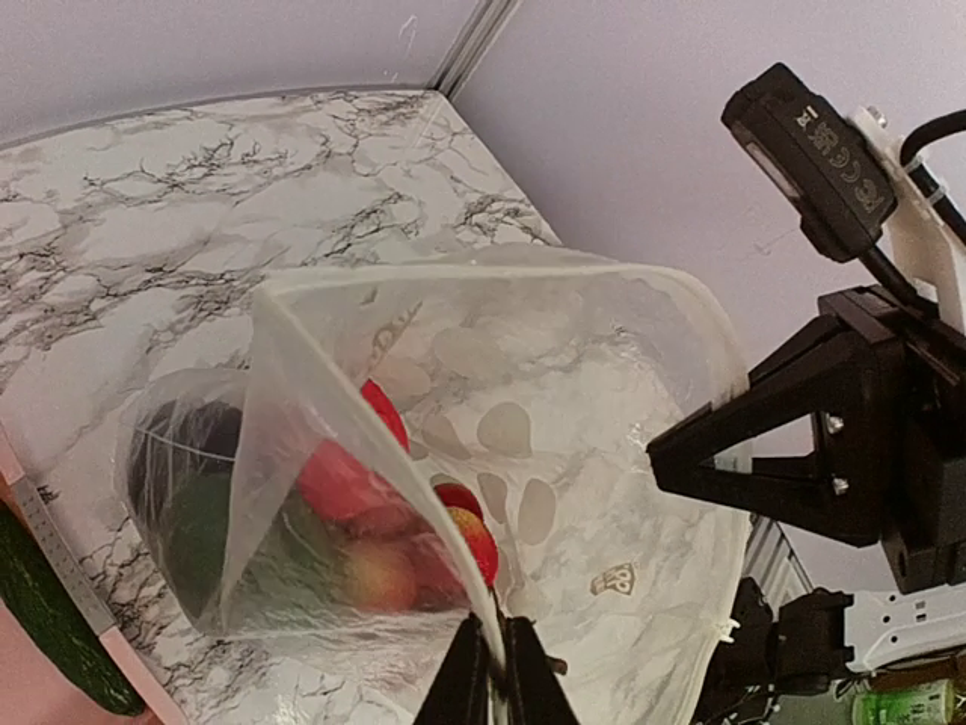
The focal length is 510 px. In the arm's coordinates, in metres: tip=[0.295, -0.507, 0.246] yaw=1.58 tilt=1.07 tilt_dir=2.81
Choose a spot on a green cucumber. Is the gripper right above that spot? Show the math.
Green cucumber: pixel (92, 672)
Going straight down, the gripper lands at: (300, 637)
Offset right in the image ≈ -0.115 m
Offset up in the image ≈ -0.040 m
Image right, in the arm's axes = (cos(yaw), sin(yaw)) = (cos(1.58), sin(1.58)) = (-0.009, 1.000)
Image up, in the arm's axes = (-sin(yaw), cos(yaw)) = (-1.000, -0.009)
Move = offset right × image right + offset up × image up = -0.115 × (-0.009, 1.000) + (-0.040) × (-1.000, -0.009) = (0.041, -0.115) m
New position = tip + move = (0.295, -0.507) + (0.041, -0.115) = (0.336, -0.622) m
Length of the move = √(0.041² + (-0.115)²) = 0.122 m
Lined up (within 0.02 m)? 0.122 ≥ 0.02, so no
